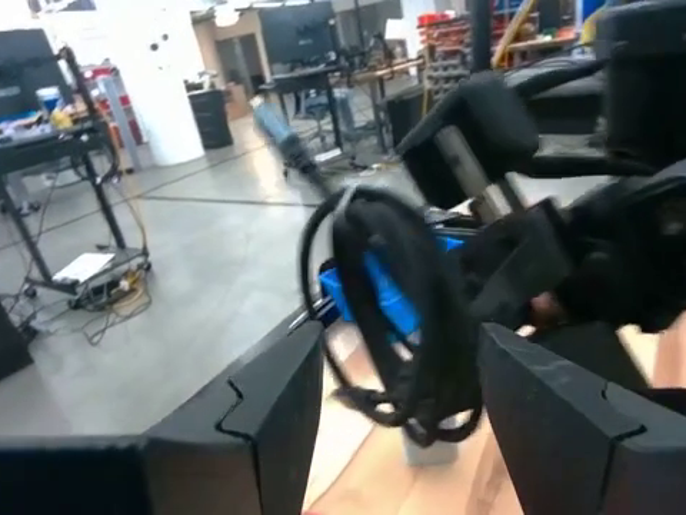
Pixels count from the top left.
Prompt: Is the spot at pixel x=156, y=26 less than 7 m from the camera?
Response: yes

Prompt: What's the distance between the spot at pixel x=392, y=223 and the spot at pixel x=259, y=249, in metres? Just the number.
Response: 3.07

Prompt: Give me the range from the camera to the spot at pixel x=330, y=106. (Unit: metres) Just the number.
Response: 3.99

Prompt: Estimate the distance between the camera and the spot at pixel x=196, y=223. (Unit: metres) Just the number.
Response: 3.87

